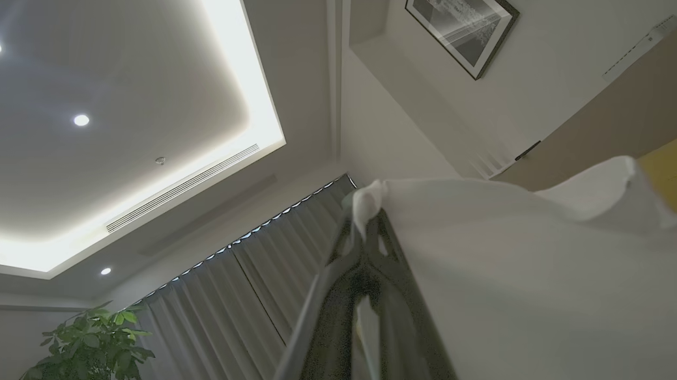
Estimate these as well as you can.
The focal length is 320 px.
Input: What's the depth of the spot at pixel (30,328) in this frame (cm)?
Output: 245.5 cm.
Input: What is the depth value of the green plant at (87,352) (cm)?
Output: 231.1 cm.
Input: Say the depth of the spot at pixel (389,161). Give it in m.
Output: 2.503 m.
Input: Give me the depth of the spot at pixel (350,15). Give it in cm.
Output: 191.6 cm.
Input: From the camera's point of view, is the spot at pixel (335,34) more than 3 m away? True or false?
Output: False.
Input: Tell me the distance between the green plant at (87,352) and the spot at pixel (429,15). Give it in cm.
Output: 318.7 cm.
